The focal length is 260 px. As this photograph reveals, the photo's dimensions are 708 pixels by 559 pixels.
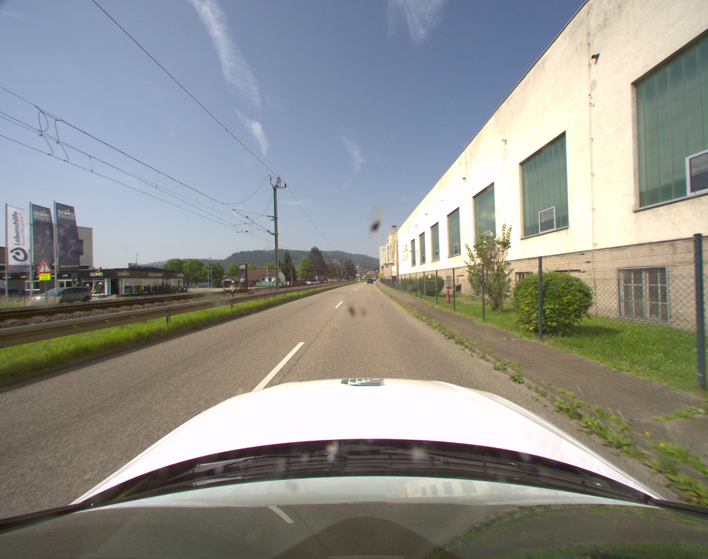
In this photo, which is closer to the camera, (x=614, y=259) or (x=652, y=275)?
(x=652, y=275)

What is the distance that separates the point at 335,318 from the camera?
34.6 feet

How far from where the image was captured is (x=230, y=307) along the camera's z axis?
12114mm

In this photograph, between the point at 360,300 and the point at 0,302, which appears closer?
the point at 360,300

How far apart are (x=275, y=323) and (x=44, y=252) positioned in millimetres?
29870

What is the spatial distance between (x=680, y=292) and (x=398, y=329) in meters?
7.57

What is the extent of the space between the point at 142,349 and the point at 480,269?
9916 millimetres

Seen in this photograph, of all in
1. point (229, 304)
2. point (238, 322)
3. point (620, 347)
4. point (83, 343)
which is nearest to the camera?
point (620, 347)

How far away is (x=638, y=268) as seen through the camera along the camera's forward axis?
322 inches

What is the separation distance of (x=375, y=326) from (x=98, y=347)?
6.64 metres

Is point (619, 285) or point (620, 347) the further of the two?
point (619, 285)

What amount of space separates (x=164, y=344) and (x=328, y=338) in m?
3.95

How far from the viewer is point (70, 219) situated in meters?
24.4

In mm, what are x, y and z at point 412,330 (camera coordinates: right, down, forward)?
(1609, 1556, 7910)

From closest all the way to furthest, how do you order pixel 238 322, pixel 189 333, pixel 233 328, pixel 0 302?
pixel 189 333
pixel 233 328
pixel 238 322
pixel 0 302

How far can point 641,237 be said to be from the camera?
8.09 m

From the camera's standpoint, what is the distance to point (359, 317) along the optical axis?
10617 mm

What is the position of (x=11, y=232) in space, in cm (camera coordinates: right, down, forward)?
(-3127, -402, 2383)

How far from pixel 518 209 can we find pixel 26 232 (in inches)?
1621

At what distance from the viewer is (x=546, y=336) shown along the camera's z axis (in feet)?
19.5

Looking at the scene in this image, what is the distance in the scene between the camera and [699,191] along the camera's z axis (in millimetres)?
6819

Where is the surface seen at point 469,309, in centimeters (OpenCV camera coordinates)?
(465, 129, 1112)

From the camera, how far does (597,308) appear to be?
9.58 m
